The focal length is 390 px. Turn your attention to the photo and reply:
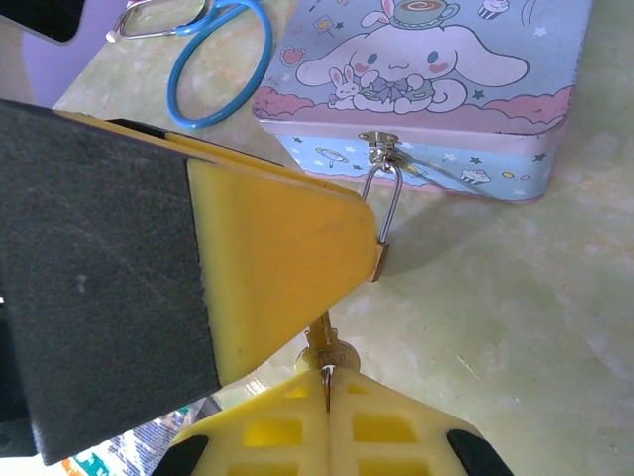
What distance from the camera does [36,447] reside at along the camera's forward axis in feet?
0.216

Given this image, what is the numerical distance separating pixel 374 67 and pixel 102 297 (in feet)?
0.664

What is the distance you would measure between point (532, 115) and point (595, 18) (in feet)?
0.502

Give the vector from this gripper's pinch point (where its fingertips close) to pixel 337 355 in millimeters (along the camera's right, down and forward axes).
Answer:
(3, -7, 3)

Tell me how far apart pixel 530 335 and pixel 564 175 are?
0.098m

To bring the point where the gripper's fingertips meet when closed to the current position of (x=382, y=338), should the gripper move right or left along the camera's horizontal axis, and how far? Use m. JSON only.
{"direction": "right", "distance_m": 0.037}

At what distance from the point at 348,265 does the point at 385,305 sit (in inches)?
6.97

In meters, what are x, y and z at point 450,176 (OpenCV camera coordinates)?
(0.077, -0.037, 0.227)

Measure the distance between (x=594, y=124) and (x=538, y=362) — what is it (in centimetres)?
14.7

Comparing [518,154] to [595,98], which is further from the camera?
[595,98]

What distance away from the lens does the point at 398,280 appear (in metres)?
0.245

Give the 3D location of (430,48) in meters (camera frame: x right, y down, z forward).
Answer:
(0.060, -0.103, 0.207)

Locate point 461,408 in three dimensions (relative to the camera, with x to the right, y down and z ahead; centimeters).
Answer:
(7.6, 9.1, 20.6)

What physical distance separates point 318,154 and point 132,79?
332 millimetres

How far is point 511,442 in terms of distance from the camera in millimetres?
192

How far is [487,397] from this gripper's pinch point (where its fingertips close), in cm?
14.8

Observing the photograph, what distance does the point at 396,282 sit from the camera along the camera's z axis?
0.804ft

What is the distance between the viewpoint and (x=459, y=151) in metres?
0.198

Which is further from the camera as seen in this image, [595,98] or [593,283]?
[595,98]

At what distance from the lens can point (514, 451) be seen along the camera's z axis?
0.624ft

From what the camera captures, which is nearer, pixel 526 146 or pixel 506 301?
pixel 526 146

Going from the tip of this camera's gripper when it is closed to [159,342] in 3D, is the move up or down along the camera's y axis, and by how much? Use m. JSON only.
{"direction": "up", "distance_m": 0.021}

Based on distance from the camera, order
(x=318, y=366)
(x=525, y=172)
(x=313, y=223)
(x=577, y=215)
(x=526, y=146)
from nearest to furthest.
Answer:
(x=313, y=223) < (x=318, y=366) < (x=526, y=146) < (x=525, y=172) < (x=577, y=215)

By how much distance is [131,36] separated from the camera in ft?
1.633

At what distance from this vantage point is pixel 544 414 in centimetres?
19.1

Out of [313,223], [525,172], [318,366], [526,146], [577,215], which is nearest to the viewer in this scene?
[313,223]

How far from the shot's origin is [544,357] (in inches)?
7.84
